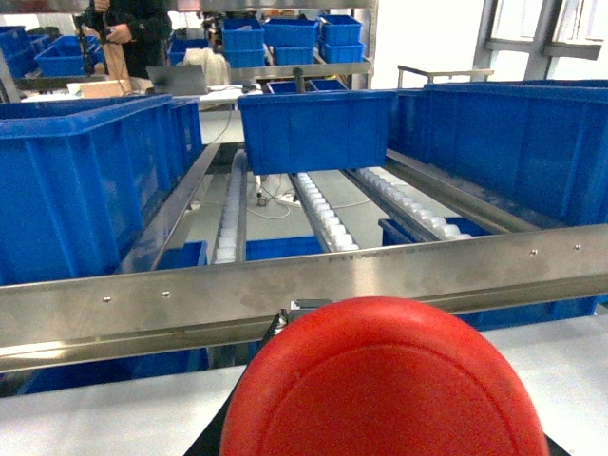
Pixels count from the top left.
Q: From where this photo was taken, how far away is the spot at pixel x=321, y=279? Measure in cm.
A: 40.7 centimetres.
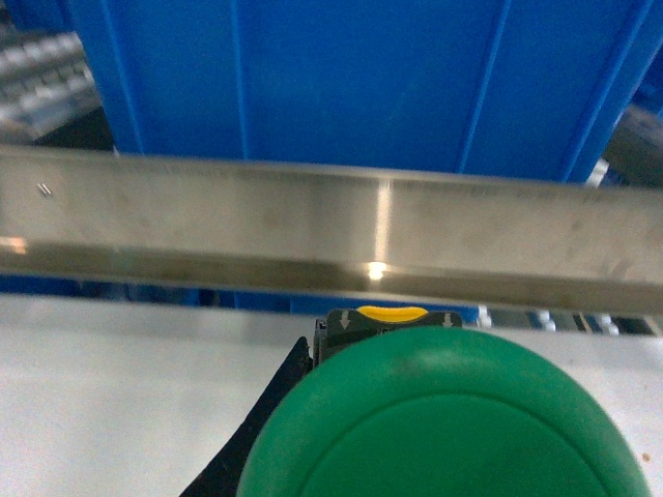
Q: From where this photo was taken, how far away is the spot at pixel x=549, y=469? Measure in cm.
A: 6.3 centimetres.
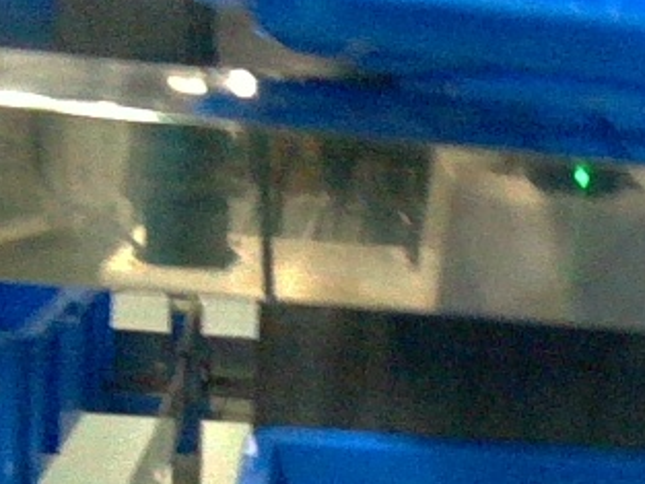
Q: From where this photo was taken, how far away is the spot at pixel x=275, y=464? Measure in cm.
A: 48.2 centimetres.
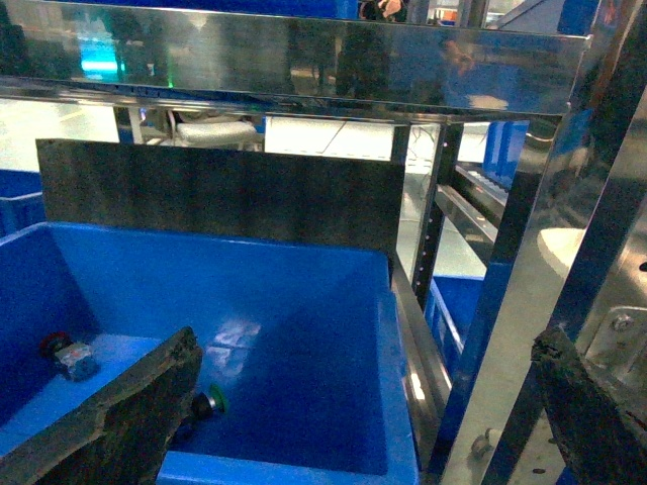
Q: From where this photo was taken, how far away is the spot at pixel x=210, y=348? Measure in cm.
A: 57.6 centimetres.
